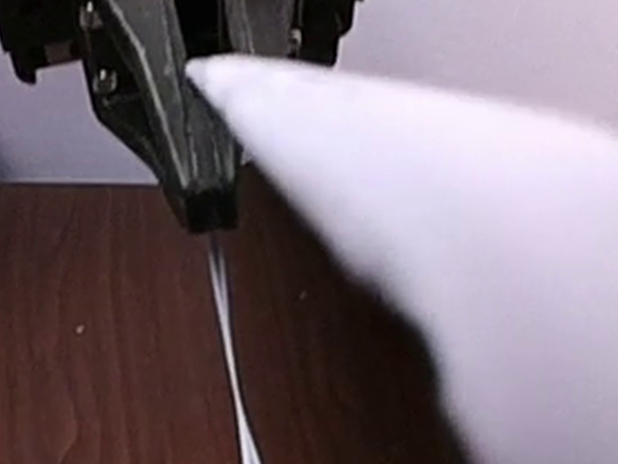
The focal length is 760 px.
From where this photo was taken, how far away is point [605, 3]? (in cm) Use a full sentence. The range from the camera to point [605, 3] is 75.3 centimeters.
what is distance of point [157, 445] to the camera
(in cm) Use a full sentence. Point [157, 445] lies at roughly 40.0 centimeters from the camera.
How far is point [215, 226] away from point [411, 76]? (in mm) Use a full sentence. Taking depth into account, point [215, 226] and point [411, 76] are 634 millimeters apart.
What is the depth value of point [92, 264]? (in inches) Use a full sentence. The estimated depth of point [92, 264] from the camera is 21.1 inches.
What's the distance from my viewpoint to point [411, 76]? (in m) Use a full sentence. Point [411, 76] is at a depth of 0.742 meters.
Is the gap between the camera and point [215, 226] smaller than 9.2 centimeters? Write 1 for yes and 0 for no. 0
